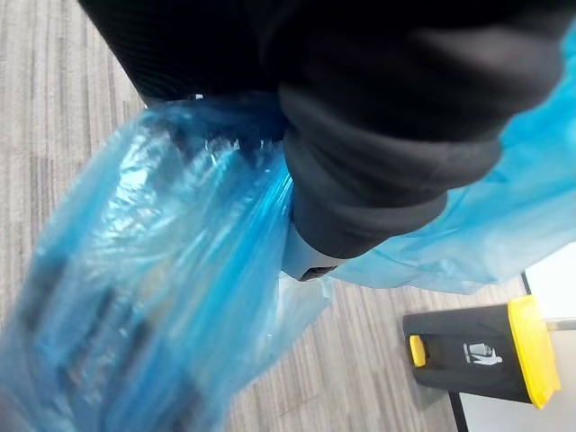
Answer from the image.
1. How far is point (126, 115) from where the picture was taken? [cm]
65.4 centimeters.
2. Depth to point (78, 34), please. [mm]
625 millimeters.
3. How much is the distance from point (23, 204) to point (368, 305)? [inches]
41.5 inches.
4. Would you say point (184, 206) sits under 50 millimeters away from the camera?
No.
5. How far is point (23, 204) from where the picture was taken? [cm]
50.2 centimeters.
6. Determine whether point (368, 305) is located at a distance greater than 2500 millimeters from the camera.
No.
